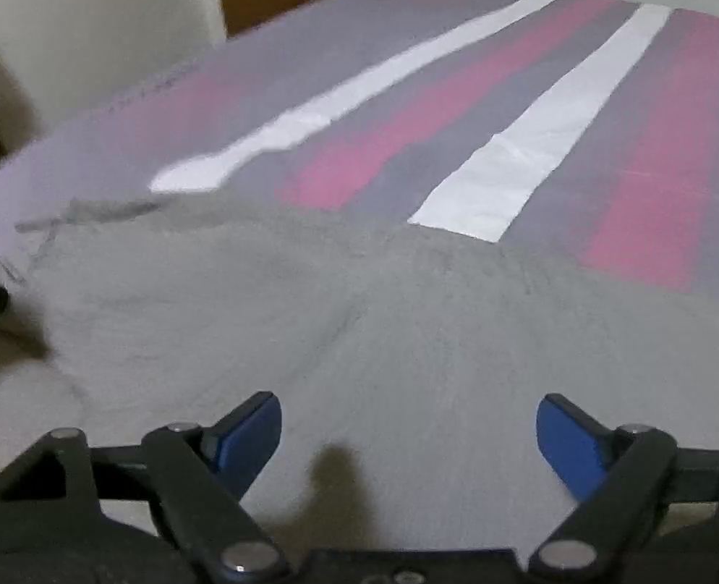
**checking depth order, pixel (358, 254) or pixel (656, 354) nearer the camera?**
pixel (656, 354)

**checking depth order, pixel (252, 351) or pixel (227, 184) nearer the camera?**
pixel (252, 351)

**checking depth order, the pants located at (424, 319) or pixel (425, 69) nearer the camera?**
pants located at (424, 319)

**checking depth order, pixel (315, 538) or pixel (445, 134) nearer the camera?**
pixel (315, 538)

**Between the pants located at (424, 319) and pixel (315, 538), what's the distance in meters?**
0.134

